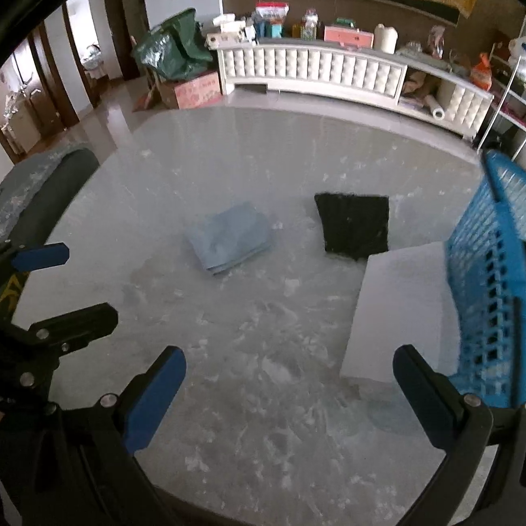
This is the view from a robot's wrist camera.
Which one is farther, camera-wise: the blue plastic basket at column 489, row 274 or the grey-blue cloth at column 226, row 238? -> the grey-blue cloth
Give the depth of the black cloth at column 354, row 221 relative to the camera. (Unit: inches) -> 9.5 in
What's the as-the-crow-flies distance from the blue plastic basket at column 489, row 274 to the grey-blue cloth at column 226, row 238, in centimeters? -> 23.2 cm
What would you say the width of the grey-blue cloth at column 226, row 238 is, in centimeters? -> 7.9 cm
